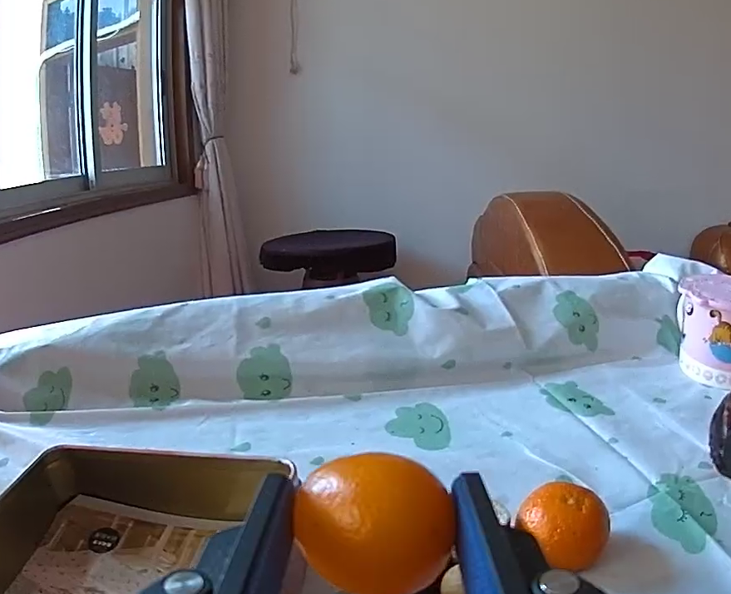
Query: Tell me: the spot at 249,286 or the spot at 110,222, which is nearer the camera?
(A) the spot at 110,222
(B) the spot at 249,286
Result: (A) the spot at 110,222
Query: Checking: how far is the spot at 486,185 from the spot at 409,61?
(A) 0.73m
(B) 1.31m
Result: (A) 0.73m
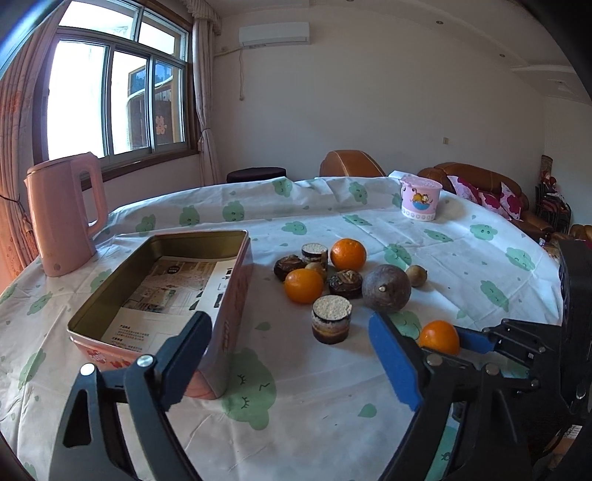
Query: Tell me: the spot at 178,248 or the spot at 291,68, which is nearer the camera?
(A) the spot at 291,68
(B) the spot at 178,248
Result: (B) the spot at 178,248
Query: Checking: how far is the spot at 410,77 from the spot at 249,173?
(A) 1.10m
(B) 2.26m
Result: (B) 2.26m
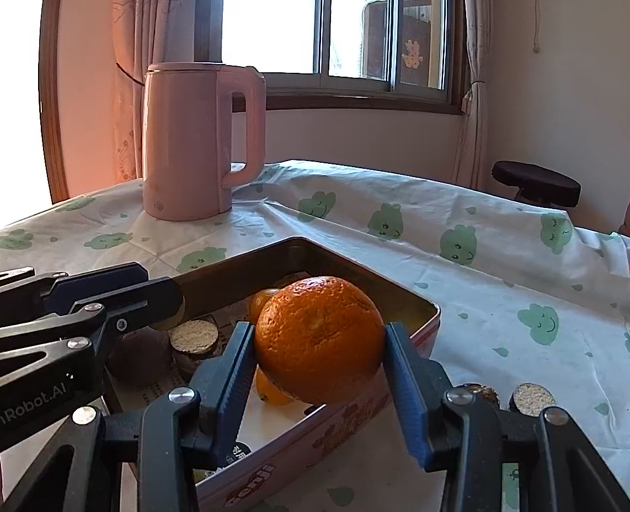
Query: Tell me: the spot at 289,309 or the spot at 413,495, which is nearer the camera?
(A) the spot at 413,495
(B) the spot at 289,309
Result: (B) the spot at 289,309
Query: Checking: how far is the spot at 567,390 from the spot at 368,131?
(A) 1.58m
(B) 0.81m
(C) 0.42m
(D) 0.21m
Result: (A) 1.58m
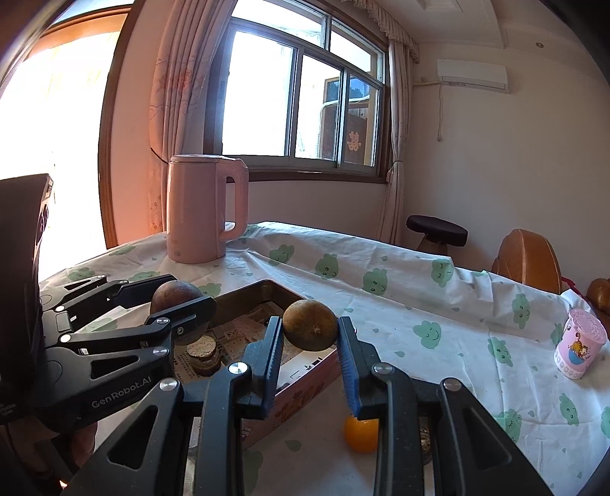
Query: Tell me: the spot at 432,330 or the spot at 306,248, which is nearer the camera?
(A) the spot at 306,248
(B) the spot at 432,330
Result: (B) the spot at 432,330
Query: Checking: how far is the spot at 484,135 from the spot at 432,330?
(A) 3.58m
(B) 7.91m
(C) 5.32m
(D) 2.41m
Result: (D) 2.41m
